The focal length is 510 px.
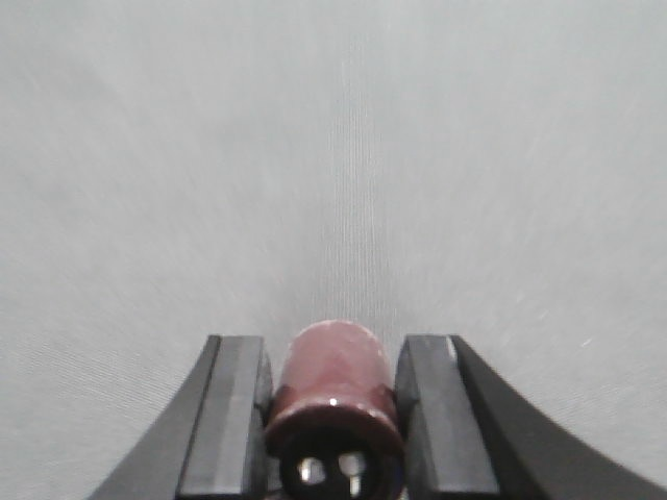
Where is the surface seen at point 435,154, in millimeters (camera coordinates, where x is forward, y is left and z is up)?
(413, -82, 63)

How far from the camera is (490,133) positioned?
0.429 meters

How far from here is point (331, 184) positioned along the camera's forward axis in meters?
0.392

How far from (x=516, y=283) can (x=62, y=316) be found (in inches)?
11.36

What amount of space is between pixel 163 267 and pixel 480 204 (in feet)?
0.753

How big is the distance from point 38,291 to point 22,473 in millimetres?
114

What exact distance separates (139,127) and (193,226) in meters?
0.121

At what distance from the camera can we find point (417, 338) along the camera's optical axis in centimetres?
10.8

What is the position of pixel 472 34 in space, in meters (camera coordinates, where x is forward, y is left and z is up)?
(0.514, -0.139, 0.197)

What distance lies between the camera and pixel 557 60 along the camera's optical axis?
1.602ft

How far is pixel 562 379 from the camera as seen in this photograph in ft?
0.986

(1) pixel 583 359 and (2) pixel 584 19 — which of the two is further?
(2) pixel 584 19

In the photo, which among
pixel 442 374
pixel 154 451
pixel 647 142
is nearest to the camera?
pixel 154 451

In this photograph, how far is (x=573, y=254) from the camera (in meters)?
0.354

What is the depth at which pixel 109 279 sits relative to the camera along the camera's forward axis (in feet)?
1.111

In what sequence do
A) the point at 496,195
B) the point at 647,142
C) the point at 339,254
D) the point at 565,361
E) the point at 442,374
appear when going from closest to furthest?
the point at 442,374 → the point at 565,361 → the point at 339,254 → the point at 496,195 → the point at 647,142

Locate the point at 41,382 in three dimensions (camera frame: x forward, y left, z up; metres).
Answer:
(0.295, 0.165, -0.085)

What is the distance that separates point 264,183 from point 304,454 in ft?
1.010

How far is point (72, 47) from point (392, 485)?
525 millimetres

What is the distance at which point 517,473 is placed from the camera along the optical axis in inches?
2.81

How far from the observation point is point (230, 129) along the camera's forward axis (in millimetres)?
429

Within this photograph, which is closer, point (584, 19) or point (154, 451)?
point (154, 451)

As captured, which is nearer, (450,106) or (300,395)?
(300,395)
